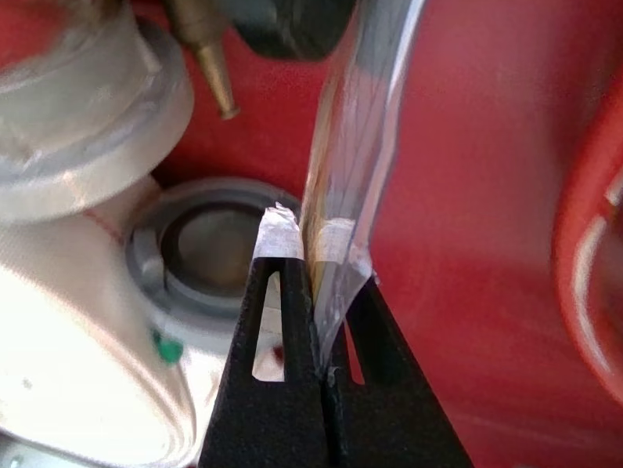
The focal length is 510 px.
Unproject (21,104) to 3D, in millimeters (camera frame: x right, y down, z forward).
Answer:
(-86, -38, 143)

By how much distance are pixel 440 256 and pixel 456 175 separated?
6.2 centimetres

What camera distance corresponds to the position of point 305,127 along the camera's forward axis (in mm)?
263

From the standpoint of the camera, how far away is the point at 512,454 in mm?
439

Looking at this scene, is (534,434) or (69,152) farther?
(534,434)

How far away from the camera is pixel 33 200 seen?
15.4 cm

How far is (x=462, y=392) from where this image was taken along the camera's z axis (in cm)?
41.2

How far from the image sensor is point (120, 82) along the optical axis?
160 mm

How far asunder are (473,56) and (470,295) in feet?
0.526

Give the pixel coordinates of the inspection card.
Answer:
(353, 142)

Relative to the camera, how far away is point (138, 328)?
0.829ft

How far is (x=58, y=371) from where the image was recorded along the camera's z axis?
0.875ft

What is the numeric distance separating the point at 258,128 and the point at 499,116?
11.6cm

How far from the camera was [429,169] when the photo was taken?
25.9cm

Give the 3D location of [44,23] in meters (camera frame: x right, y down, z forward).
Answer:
(-0.075, -0.059, 0.136)

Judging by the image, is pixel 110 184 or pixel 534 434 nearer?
pixel 110 184

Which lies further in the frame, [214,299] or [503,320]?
[503,320]

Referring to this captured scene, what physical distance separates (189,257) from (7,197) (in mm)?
105
